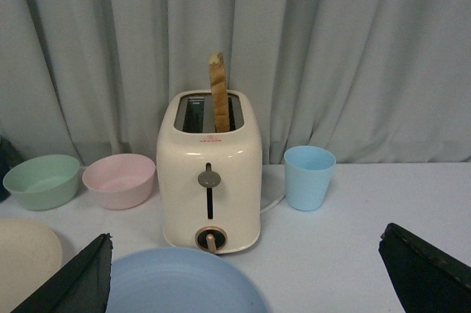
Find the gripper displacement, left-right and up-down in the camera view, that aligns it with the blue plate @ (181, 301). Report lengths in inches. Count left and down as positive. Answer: 1.4, 9.9
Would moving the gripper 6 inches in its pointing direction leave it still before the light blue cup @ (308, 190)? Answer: yes
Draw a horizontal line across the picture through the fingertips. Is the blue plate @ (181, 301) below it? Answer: yes
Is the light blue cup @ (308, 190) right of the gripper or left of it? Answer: right
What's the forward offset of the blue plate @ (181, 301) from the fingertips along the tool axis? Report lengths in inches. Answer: 6.5
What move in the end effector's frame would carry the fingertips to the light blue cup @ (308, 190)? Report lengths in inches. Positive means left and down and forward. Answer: -5.5, 8.2, 12.7
